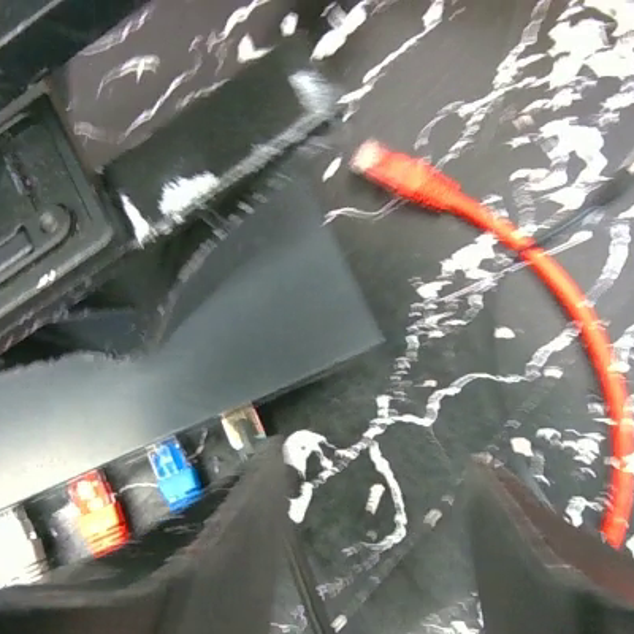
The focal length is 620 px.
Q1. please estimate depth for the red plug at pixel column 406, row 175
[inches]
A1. 10.4 in

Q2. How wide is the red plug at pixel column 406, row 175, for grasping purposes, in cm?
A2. 1.8 cm

